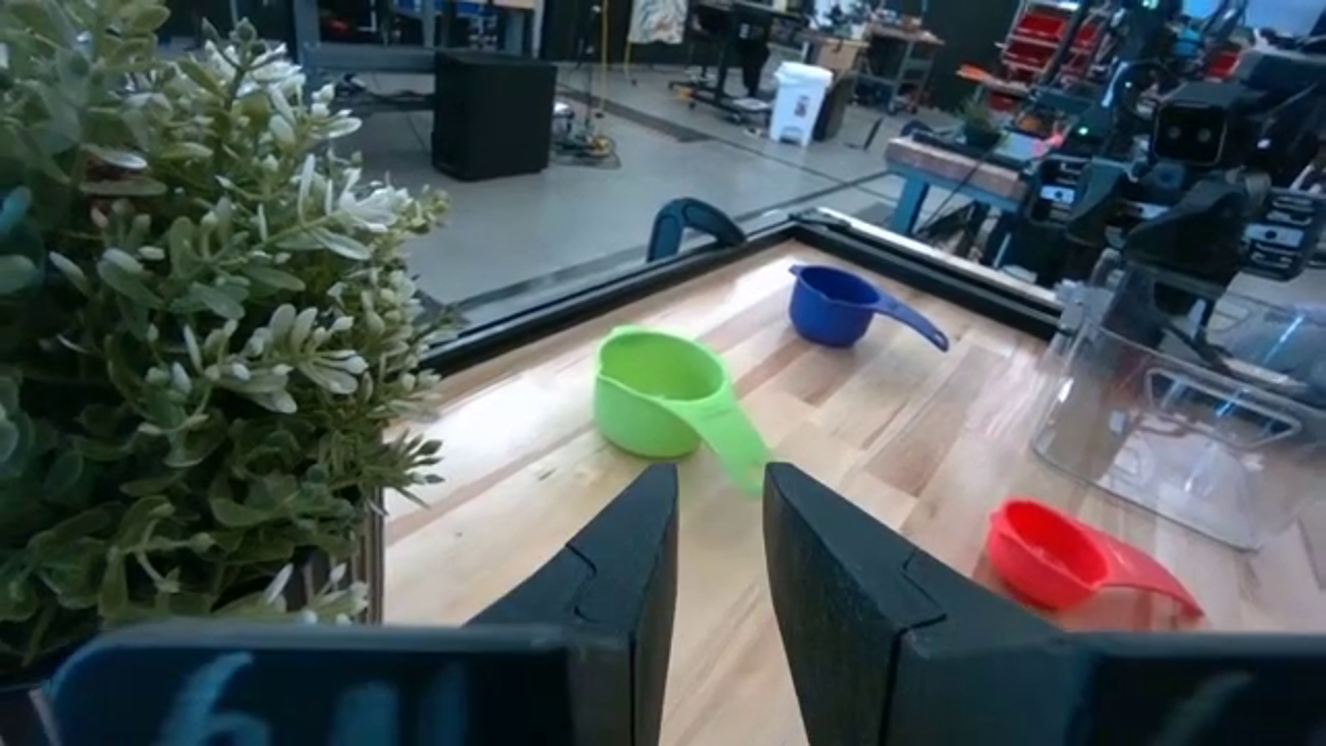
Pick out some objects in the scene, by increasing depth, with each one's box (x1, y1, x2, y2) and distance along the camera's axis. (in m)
- potted green plant: [0, 0, 445, 680]; 0.116 m
- red measuring cup: [986, 499, 1202, 615]; 0.338 m
- clear plastic container: [1034, 269, 1326, 549]; 0.404 m
- green measuring cup: [595, 325, 771, 493]; 0.427 m
- blue measuring cup: [789, 265, 949, 350]; 0.552 m
- potted green plant: [961, 95, 1005, 149]; 1.856 m
- black box: [433, 50, 555, 180]; 3.323 m

